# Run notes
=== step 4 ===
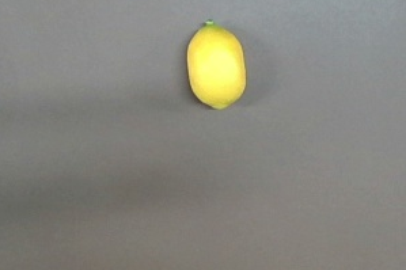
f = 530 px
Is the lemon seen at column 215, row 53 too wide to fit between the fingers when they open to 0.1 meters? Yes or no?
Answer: no
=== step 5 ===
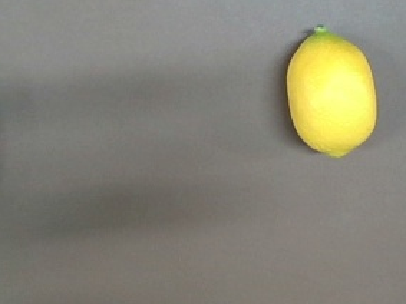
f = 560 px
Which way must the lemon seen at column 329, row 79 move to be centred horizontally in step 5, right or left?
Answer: left
